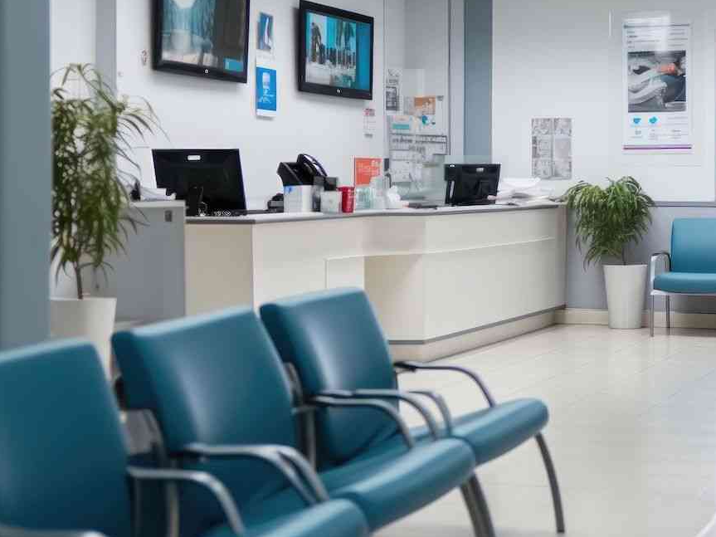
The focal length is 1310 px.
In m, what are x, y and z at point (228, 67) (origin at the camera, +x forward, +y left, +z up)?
(8.65, 0.85, 1.33)

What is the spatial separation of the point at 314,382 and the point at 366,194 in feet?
15.4

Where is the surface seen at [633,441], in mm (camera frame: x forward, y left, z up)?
(6074, -1281, -807)

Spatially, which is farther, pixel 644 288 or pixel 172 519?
pixel 644 288

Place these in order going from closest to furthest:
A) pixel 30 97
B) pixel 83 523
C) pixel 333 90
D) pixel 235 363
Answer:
pixel 83 523 → pixel 235 363 → pixel 30 97 → pixel 333 90

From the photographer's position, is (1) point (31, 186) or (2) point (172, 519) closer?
(2) point (172, 519)

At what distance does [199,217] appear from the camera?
6937 millimetres

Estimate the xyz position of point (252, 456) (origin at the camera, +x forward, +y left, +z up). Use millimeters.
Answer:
(2963, 237, -422)

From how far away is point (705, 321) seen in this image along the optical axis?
1067 cm

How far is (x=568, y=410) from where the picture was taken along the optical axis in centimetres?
693

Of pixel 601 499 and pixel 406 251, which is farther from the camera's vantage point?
pixel 406 251

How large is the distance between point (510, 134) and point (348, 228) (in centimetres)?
373

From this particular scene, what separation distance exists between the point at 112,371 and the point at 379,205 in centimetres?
337

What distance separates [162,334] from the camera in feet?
10.4

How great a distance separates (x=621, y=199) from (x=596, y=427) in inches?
174

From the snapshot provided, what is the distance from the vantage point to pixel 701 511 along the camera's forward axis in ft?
15.6

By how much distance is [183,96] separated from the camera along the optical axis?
832 centimetres

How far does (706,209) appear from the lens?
10710 mm

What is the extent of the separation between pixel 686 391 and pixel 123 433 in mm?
5197

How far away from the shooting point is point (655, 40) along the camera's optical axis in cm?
1077

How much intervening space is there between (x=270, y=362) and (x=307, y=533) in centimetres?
92

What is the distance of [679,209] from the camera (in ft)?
35.4

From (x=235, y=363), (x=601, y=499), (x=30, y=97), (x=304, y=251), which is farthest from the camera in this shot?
(x=304, y=251)
